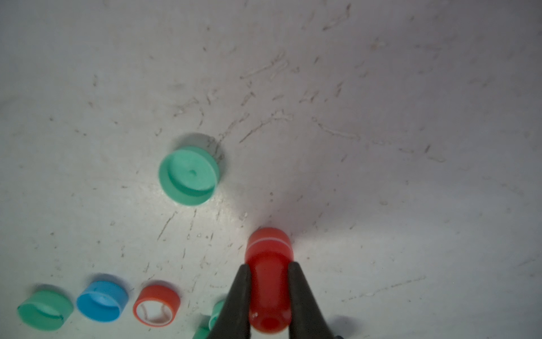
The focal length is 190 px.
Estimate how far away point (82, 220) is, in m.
0.10
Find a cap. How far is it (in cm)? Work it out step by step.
Location: (189, 172)
Opposite edges: (163, 190), (216, 162)
Size in the image = √((216 − 163)² + (190 − 162)²) = 60 px
Actual size ≈ 2.9 cm
Distance = focal length × actual size ÷ size in the image = 190 × 2.9 ÷ 60 = 9.2 cm
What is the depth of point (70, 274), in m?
0.12
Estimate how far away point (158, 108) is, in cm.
8.3
